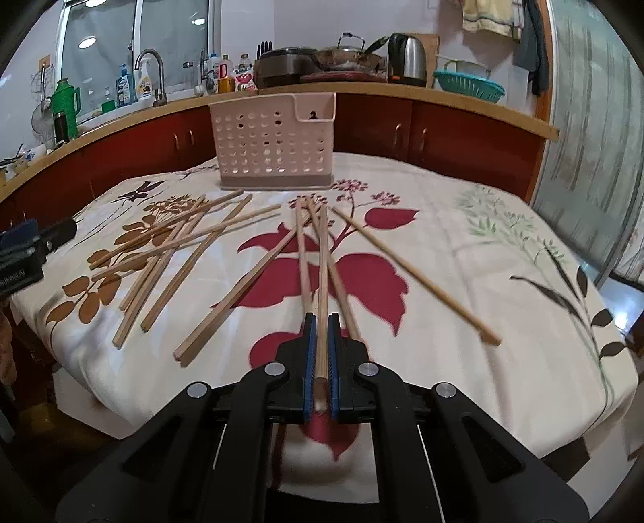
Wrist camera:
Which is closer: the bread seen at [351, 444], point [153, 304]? The camera can't see the bread from here.
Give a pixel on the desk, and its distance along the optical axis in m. [463, 225], 0.291 m
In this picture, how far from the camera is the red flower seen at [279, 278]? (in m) 0.212 m
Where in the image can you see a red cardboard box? I can't see the red cardboard box here.
